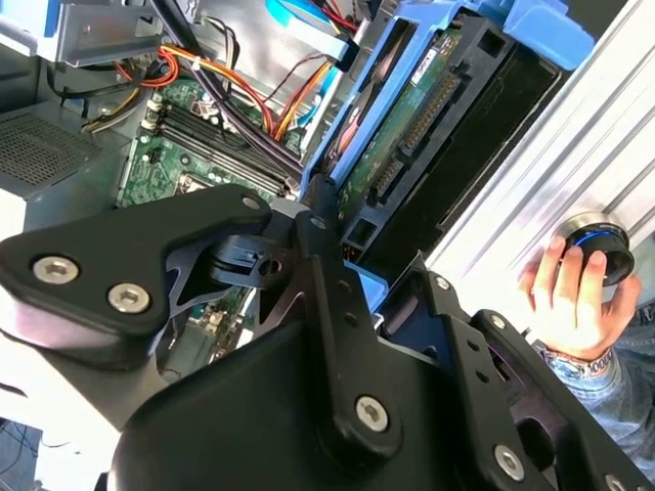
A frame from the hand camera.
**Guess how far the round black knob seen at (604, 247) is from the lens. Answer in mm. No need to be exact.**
about 386 millimetres

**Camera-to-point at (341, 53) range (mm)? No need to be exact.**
about 181 millimetres

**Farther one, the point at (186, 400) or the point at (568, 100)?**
the point at (568, 100)

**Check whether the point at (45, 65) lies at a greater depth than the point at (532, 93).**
yes

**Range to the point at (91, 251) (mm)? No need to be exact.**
about 71 millimetres

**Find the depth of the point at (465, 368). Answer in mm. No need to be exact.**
about 85 millimetres

